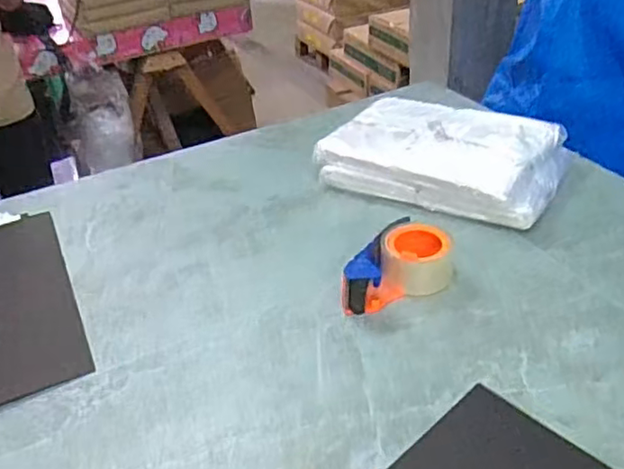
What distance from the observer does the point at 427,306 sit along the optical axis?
0.753 m

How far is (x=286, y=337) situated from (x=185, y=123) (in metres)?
1.975

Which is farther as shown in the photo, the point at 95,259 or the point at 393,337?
the point at 95,259

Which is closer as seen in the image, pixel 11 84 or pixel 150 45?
pixel 11 84

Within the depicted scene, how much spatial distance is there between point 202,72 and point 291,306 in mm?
2160

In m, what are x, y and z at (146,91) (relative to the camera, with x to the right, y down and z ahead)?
(-0.589, -0.507, 2.210)

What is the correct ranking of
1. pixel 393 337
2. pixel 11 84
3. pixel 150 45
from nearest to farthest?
1. pixel 393 337
2. pixel 11 84
3. pixel 150 45

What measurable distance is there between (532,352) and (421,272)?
0.525ft

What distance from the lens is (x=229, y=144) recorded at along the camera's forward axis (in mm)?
1196

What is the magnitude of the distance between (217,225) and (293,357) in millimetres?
320

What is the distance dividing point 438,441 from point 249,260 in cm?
43.2

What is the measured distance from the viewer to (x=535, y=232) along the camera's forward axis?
0.855m

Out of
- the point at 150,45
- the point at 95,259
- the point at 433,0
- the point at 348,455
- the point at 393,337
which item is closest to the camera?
the point at 348,455

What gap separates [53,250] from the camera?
98.5cm

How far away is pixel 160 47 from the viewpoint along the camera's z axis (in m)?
2.080

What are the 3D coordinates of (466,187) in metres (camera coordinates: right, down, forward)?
(0.216, -0.066, 0.865)

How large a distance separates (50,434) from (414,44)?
8.165ft

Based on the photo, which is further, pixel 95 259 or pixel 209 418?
pixel 95 259

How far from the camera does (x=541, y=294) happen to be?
755 millimetres

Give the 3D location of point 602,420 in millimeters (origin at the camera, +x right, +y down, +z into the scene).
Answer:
(280, 179, 598)

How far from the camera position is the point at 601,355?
668mm

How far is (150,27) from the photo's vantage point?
203.0 centimetres

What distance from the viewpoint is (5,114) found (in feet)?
5.944
